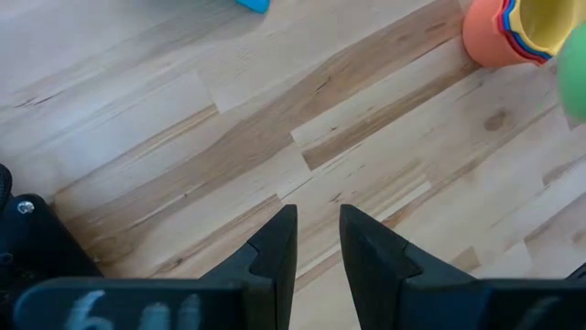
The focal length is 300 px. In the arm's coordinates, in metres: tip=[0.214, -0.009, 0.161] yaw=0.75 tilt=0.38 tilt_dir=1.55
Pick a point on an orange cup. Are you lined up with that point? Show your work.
Orange cup: pixel (489, 49)
Where the gripper would land: (256, 174)
Error right in the image ~ 0.227 m
Error up in the image ~ 0.122 m
Image right, in the arm's axes = (cos(yaw), sin(yaw)) = (cos(0.75), sin(0.75)) = (0.732, 0.682)
Image up, in the arm's axes = (-sin(yaw), cos(yaw)) = (-0.682, 0.732)
Move = error right * image right + error up * image up = 0.227 * (0.732, 0.682) + 0.122 * (-0.682, 0.732) = (0.083, 0.244) m
Target = tip + move = (0.214, -0.009) + (0.083, 0.244) = (0.297, 0.235) m
Length of the move = sqrt(0.083**2 + 0.244**2) = 0.258 m
Lined up (within 0.02 m)? 0.258 >= 0.02, so no
